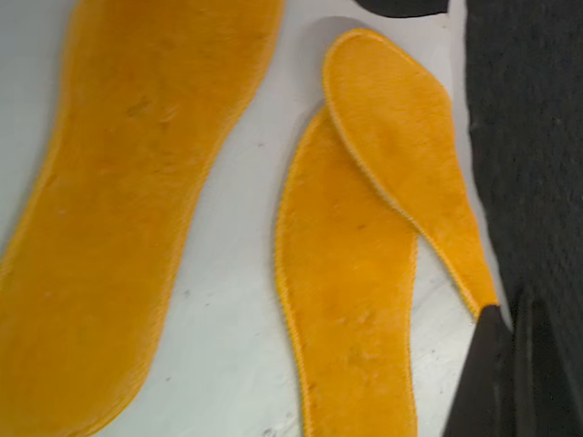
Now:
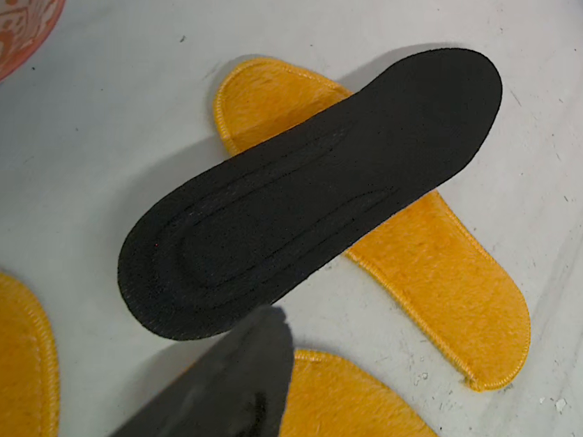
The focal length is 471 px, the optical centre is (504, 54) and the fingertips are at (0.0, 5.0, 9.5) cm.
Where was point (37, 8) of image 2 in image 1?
out of view
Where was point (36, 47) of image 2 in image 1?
out of view
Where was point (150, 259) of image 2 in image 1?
out of view
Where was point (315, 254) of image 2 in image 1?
[444, 3]
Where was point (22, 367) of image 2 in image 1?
out of view
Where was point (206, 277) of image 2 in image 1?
out of view
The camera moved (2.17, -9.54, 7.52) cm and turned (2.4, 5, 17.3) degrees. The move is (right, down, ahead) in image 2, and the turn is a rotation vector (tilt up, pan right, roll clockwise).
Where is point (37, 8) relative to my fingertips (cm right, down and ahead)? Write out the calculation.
Match in image 1: out of view, so can't triangulate
Depth ≈ 18.5 cm
Right of the camera ≈ -18.5 cm
Down from the camera ≈ -1.7 cm
Offset = (right, down, depth) - fingertips = (-18.5, -1.7, 18.5) - (0.0, 5.0, 9.5) = (-18.5, -6.7, 9.0) cm
Would closing now pinch that exact spot? no
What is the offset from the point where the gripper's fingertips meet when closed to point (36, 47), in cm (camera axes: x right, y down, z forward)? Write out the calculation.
Match in image 1: out of view, so can't triangulate
Depth ≈ 17.1 cm
Right of the camera = (x - centre x) · depth / focal length = (36 - 504) · 17.1 / 471 = -17.0 cm
Down from the camera = (y - centre y) · depth / focal length = (47 - 54) · 17.1 / 471 = -0.3 cm
Offset = (right, down, depth) - fingertips = (-17.0, -0.3, 17.1) - (0.0, 5.0, 9.5) = (-17.0, -5.3, 7.6) cm
Would closing now pinch that exact spot? no
